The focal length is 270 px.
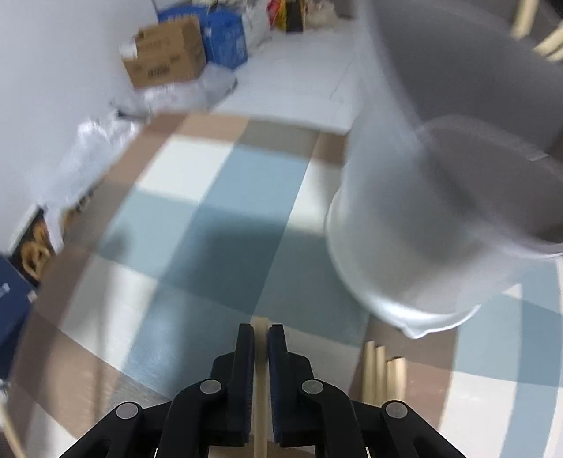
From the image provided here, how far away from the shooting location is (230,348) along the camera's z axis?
13.1cm

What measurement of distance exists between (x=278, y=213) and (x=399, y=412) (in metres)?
0.136

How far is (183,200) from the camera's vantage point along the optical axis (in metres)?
0.182

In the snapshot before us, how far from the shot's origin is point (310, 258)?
15.8 cm

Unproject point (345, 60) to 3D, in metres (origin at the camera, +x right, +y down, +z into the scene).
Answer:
(0.327, -0.848, 1.145)

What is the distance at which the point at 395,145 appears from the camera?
0.066 meters

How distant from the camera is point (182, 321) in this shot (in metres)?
0.138

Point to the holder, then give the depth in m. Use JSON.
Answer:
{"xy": [452, 220], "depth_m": 0.062}

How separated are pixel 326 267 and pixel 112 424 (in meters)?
0.132

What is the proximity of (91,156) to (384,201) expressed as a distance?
803 mm

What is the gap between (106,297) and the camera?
144mm

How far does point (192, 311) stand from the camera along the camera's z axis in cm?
14.1

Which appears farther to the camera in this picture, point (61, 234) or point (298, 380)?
point (61, 234)

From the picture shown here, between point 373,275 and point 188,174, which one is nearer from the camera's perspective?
point 373,275

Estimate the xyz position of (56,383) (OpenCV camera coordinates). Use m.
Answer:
(-0.147, 0.096, 0.109)

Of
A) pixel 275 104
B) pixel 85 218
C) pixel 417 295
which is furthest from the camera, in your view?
pixel 275 104

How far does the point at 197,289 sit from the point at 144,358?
51mm

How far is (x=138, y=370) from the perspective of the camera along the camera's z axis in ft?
0.398
